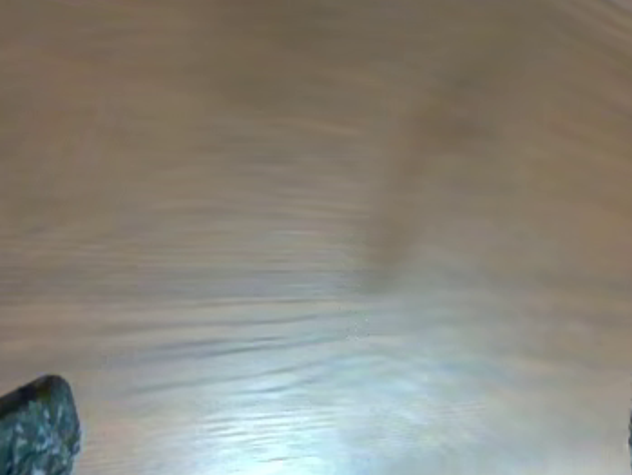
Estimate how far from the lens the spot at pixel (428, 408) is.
261 millimetres
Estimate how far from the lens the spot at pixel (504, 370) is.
281 millimetres
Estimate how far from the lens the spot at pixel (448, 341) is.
257 millimetres
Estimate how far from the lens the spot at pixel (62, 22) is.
159 millimetres
